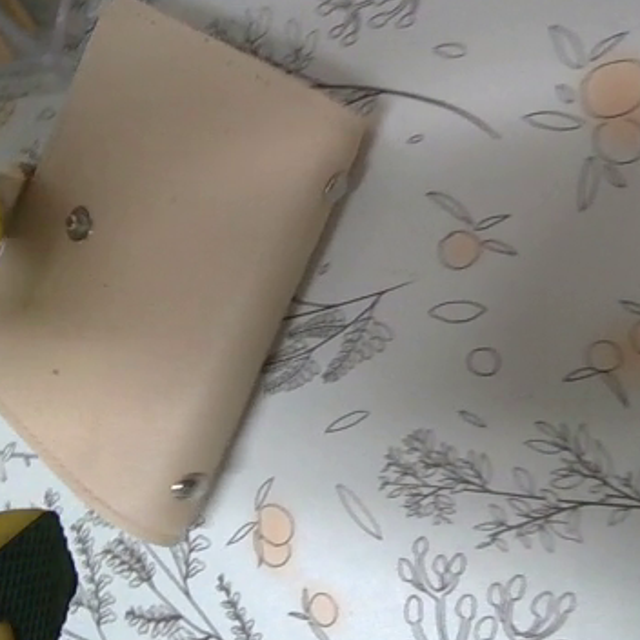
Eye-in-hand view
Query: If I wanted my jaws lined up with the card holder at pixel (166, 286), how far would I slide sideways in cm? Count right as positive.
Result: -5.4
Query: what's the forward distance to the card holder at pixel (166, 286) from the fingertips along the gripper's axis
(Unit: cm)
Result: 7.1
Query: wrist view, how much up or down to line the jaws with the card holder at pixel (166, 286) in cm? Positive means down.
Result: -0.2
